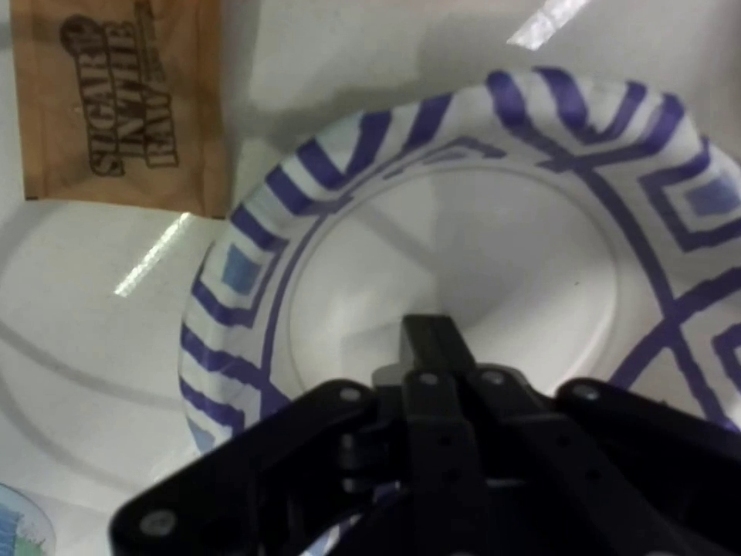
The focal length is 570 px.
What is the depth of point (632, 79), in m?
0.146
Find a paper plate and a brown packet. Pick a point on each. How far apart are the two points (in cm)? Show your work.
Paper plate: pixel (528, 205), depth ~ 16.4 cm
Brown packet: pixel (116, 56), depth ~ 12.6 cm
Gap in the image plane ~ 10.9 cm
Depth gap = 16.4 - 12.6 = 3.8 cm
Total distance = sqrt(gap in the image plane**2 + depth gap**2) = sqrt(10.9**2 + 3.8**2) = 11.5 cm
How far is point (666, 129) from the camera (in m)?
0.122
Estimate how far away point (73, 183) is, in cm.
13.8
